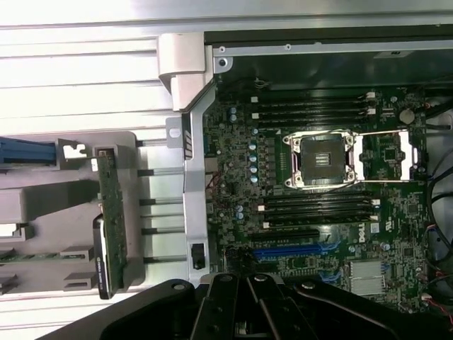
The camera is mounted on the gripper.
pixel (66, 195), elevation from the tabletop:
2.6 in
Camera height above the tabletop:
14.8 in
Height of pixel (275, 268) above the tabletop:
0.7 in
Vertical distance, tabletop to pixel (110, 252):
3.0 in
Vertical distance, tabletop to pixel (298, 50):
6.5 in
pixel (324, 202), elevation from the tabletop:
0.7 in
